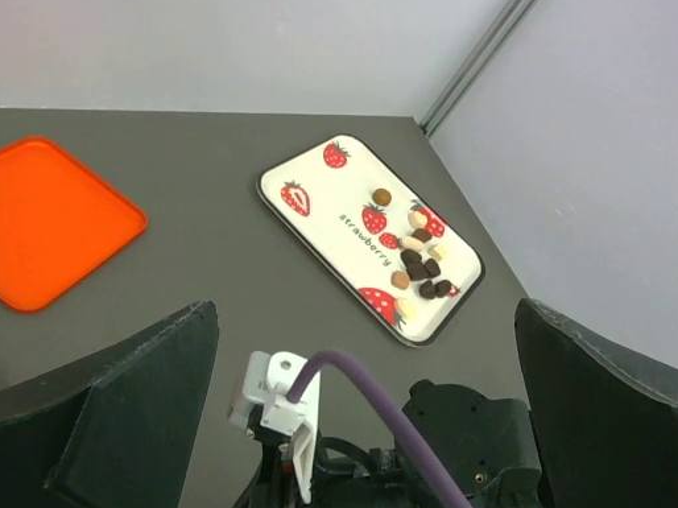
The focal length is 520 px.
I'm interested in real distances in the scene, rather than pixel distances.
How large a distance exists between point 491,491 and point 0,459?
24.1 cm

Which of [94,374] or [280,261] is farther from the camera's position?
[280,261]

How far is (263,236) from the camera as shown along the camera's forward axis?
72.6 centimetres

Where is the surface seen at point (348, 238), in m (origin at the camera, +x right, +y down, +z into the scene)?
(0.016, -0.025, 0.793)

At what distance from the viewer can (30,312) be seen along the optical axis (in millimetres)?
539

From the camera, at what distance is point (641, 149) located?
30.16 inches

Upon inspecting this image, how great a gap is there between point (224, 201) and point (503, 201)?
548mm

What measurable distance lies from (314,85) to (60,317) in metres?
0.539

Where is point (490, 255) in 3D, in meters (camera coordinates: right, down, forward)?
(0.274, 0.002, 0.923)

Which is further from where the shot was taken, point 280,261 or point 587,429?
point 280,261

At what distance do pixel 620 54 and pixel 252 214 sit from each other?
61.5 centimetres

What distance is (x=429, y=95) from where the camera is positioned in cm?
103.6

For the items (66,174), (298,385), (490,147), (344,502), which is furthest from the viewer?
(490,147)

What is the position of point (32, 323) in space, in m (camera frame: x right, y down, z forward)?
(-0.312, 0.071, 0.535)

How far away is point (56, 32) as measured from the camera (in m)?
0.613

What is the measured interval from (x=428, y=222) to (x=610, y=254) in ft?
1.002

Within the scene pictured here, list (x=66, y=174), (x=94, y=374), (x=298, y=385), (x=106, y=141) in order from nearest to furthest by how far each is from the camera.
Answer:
1. (x=94, y=374)
2. (x=298, y=385)
3. (x=66, y=174)
4. (x=106, y=141)

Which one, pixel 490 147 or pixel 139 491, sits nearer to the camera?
pixel 139 491

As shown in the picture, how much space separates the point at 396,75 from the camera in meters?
0.941

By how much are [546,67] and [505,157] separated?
17.6cm

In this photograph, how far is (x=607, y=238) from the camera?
83.2 cm

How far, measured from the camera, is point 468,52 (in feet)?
3.190

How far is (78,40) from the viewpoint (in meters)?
0.633
